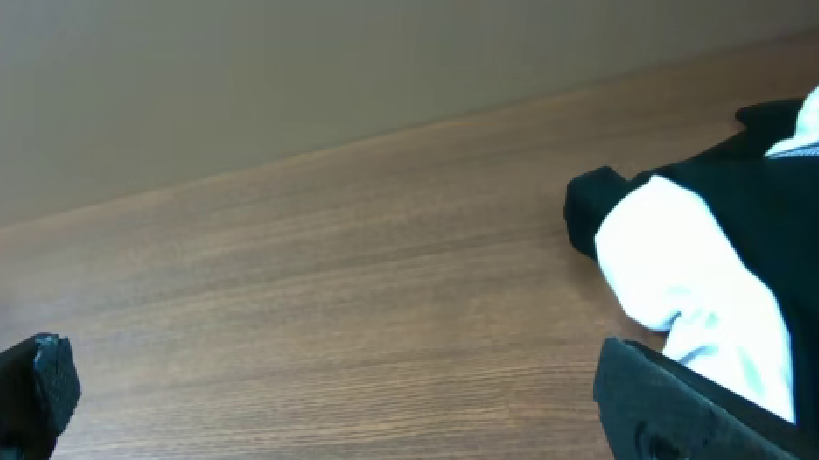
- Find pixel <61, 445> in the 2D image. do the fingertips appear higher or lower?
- higher
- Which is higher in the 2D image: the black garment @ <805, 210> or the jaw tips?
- the black garment @ <805, 210>
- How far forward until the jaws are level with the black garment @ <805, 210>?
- 0.208 metres
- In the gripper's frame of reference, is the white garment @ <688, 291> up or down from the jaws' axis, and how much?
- 0.109 metres down
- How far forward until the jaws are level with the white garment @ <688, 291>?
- 0.159 metres
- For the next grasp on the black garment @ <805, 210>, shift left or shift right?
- right
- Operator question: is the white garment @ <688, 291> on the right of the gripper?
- yes
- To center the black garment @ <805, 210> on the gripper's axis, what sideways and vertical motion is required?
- 0.266 metres right, 0.091 metres down
